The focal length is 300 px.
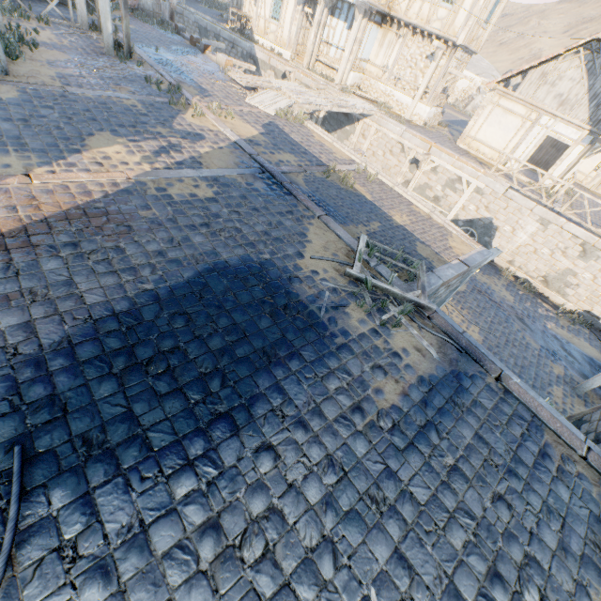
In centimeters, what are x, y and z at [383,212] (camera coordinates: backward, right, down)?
(-820, 227, -239)

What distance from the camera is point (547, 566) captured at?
319 cm

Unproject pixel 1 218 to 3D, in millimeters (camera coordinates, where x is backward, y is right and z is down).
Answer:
(-4141, -4121, -1132)

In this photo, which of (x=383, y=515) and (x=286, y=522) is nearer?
(x=286, y=522)

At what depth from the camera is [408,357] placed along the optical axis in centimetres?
469

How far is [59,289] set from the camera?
3.67m

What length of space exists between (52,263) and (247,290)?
253cm

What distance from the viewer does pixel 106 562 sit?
2.26 metres

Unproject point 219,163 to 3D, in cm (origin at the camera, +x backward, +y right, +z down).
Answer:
(-718, -194, -326)

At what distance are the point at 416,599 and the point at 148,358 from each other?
11.4 ft

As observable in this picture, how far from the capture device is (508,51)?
76625 mm

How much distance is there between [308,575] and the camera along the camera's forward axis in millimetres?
2561

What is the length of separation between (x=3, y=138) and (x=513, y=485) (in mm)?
9608

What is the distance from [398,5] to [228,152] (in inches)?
672

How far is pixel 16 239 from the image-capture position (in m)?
3.98

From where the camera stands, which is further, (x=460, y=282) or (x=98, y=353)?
(x=460, y=282)

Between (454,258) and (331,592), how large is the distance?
716 centimetres

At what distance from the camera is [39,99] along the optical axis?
670 cm

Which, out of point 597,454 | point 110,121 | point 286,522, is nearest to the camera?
point 286,522

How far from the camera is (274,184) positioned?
7312mm

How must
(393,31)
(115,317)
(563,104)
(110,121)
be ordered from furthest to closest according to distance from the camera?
1. (393,31)
2. (563,104)
3. (110,121)
4. (115,317)

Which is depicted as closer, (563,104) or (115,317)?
(115,317)

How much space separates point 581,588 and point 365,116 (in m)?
19.4
